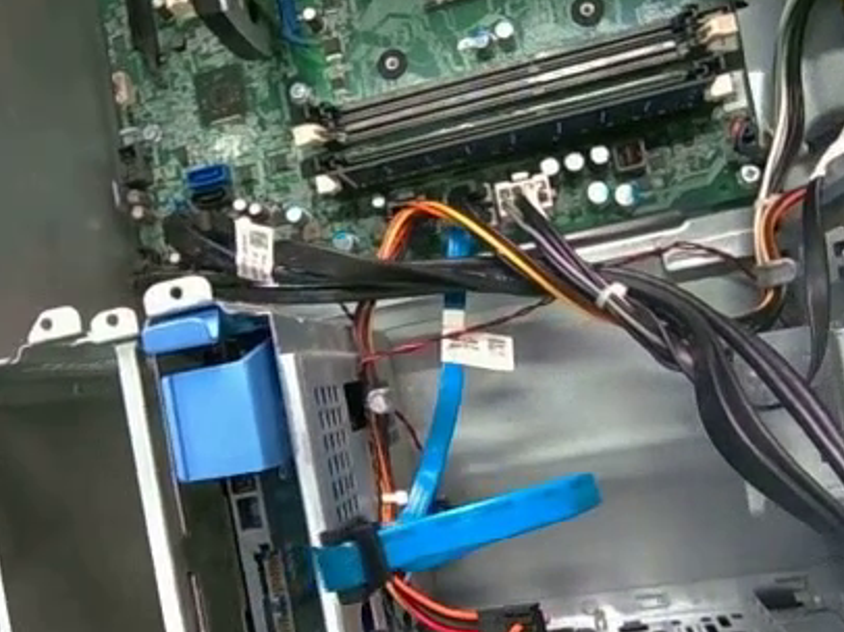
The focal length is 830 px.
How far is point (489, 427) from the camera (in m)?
0.338
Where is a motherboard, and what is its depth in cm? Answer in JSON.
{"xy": [341, 44], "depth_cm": 33.0}
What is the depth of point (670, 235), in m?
0.309
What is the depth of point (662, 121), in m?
0.301
